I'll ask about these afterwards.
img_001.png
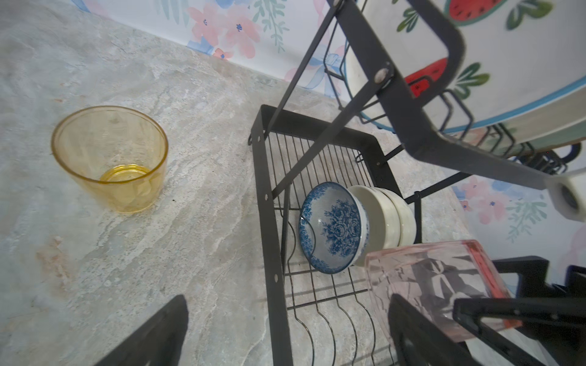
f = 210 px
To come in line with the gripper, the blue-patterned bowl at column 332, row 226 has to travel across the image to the left.
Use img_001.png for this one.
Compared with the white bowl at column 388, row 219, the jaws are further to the left in the image.
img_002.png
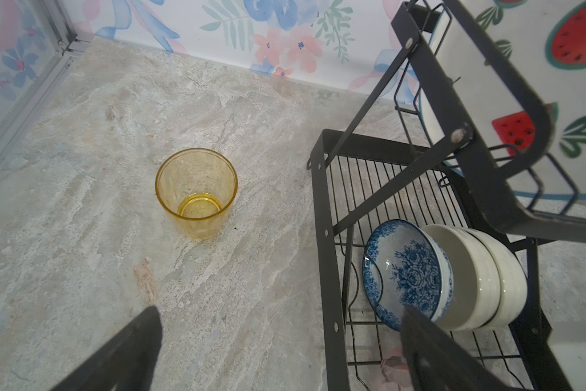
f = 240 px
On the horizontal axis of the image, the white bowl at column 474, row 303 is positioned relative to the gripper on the right.
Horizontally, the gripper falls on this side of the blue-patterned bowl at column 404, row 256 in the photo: left
